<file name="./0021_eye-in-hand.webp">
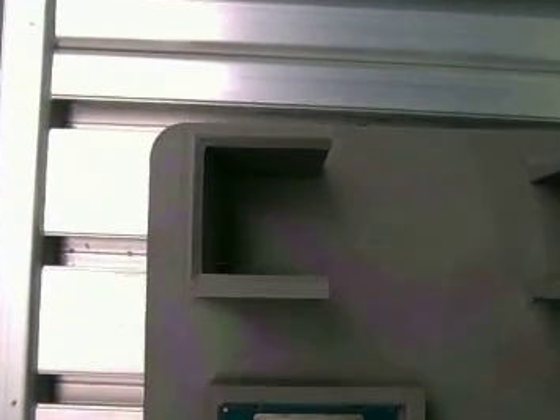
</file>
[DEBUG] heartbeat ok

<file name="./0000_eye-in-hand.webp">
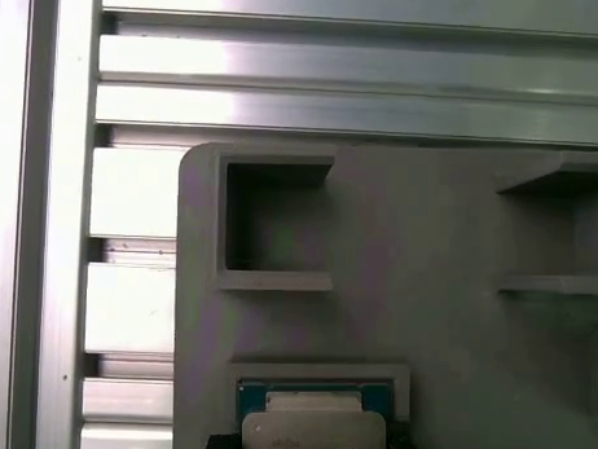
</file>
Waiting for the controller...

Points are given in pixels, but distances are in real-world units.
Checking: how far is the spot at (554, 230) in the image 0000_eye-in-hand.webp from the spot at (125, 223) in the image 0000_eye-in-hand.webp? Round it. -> Best guess: 6 inches.
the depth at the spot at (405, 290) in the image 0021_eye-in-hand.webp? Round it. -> I'd estimate 7 inches.
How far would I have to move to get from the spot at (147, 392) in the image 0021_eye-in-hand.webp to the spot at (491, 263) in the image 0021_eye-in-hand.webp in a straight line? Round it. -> I get 4 inches.
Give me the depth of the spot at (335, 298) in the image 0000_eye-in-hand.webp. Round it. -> It's roughly 7 inches from the lens.
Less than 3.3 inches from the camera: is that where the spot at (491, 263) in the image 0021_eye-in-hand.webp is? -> No
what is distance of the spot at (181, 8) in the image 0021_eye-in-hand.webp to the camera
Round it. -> 7 inches or so.
